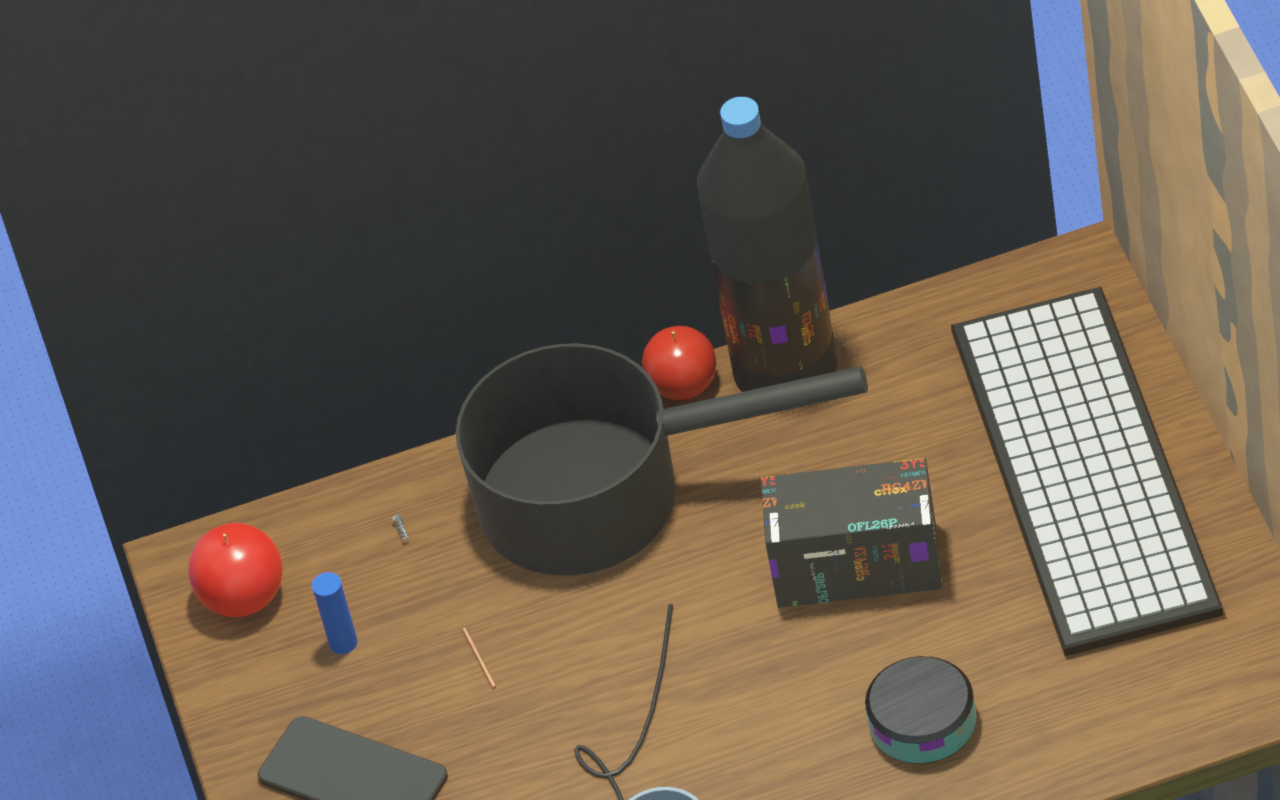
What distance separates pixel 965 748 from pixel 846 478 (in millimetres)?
243

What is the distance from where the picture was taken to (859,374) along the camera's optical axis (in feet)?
14.076

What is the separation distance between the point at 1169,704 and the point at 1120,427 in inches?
10.86

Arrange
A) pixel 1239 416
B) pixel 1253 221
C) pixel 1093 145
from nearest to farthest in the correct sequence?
pixel 1253 221 → pixel 1239 416 → pixel 1093 145

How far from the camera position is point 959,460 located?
438.1cm

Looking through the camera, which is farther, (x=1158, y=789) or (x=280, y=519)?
(x=280, y=519)

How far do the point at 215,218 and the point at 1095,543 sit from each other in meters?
0.814

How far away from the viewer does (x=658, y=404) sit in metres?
4.347

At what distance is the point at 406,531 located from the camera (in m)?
4.413

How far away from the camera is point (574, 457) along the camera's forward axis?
14.550ft

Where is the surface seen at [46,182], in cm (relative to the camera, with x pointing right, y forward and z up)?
(-49.3, 445.4, 18.1)

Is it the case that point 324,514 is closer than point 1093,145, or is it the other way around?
point 324,514

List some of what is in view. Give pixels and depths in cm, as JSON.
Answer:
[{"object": "keyboard", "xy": [1085, 472], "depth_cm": 433.3}]

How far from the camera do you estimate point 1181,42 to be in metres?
4.032

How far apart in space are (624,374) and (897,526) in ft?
0.962

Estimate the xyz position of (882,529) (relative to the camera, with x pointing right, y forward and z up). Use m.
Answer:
(0.192, 4.237, -0.102)

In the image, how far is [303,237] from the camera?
4.592 m

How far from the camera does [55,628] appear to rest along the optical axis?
5.299m
